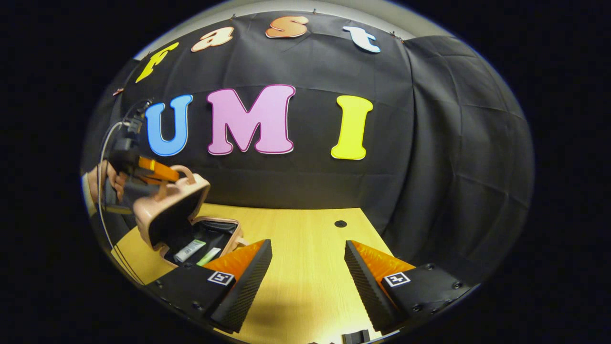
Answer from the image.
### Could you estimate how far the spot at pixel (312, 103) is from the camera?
Somewhere near 53.6 centimeters.

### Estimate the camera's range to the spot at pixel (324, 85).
It's about 51.3 centimeters away.

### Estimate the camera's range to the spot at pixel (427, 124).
Somewhere near 55.0 centimeters.

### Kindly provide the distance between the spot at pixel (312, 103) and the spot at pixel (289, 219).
Close to 56.5 centimeters.

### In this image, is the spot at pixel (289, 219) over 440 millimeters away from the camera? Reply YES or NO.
YES.

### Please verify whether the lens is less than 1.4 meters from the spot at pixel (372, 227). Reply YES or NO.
YES.

